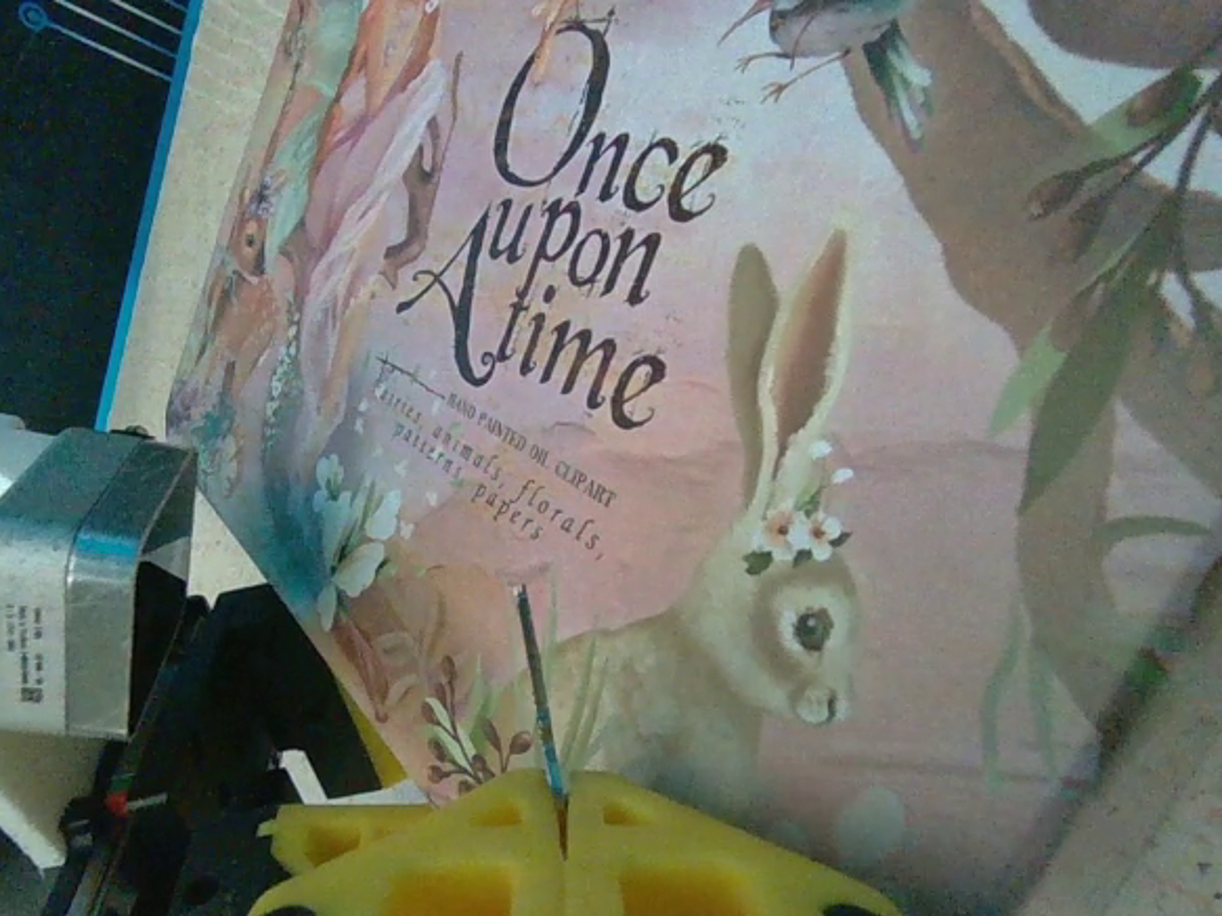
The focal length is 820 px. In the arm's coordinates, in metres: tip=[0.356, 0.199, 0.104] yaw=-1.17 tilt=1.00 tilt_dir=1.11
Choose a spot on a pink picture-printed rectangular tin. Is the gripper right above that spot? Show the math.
Pink picture-printed rectangular tin: at (887, 420)
Where the gripper would land: (626, 808)
Error right in the picture ≈ 0.037 m
Error up in the picture ≈ 0.041 m
Picture right, in the arm's axes = (cos(yaw), sin(yaw)) = (cos(-1.17), sin(-1.17)) = (0.390, -0.921)
Picture up, in the arm's axes = (-sin(yaw), cos(yaw)) = (0.921, 0.390)
Move = error right × picture right + error up × picture up = 0.037 × (0.390, -0.921) + 0.041 × (0.921, 0.390) = (0.052, -0.018) m
Goal = tip + move = (0.356, 0.199) + (0.052, -0.018) = (0.408, 0.181) m
Length of the move = √(0.052² + (-0.018)²) = 0.055 m
Lined up (within 0.02 m)? 0.055 ≥ 0.02, so no
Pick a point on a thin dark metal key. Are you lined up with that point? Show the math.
Thin dark metal key: at (539, 692)
Where the gripper would land: (626, 808)
Error right in the picture ≈ -0.013 m
Error up in the picture ≈ 0.014 m
Picture right, in the arm's axes = (cos(yaw), sin(yaw)) = (cos(-1.17), sin(-1.17)) = (0.390, -0.921)
Picture up, in the arm's axes = (-sin(yaw), cos(yaw)) = (0.921, 0.390)
Move = error right × picture right + error up × picture up = -0.013 × (0.390, -0.921) + 0.014 × (0.921, 0.390) = (0.008, 0.017) m
Goal = tip + move = (0.356, 0.199) + (0.008, 0.017) = (0.364, 0.216) m
Length of the move = √(0.008² + 0.017²) = 0.019 m
Lined up (within 0.02 m)? 0.019 < 0.02, so yes
